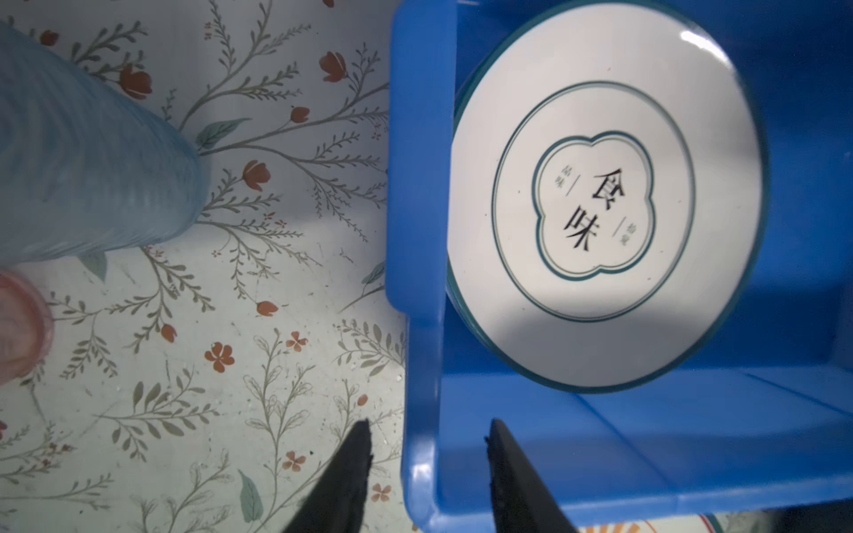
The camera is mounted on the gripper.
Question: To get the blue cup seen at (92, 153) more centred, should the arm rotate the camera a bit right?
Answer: no

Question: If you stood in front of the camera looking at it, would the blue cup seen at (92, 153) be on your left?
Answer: no

